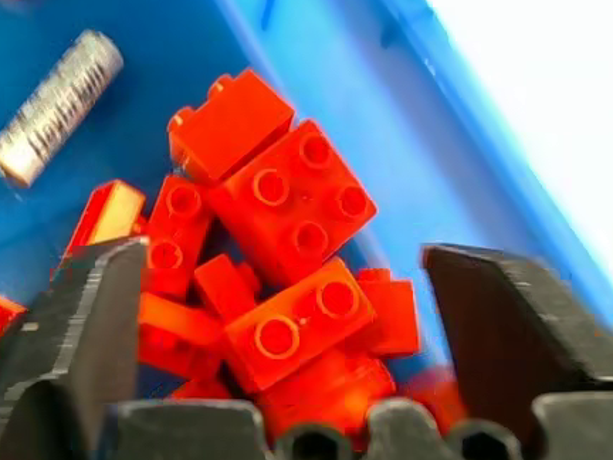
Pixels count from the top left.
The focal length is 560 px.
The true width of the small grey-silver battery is 1.4 cm.
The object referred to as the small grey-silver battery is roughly 5.0 cm long.
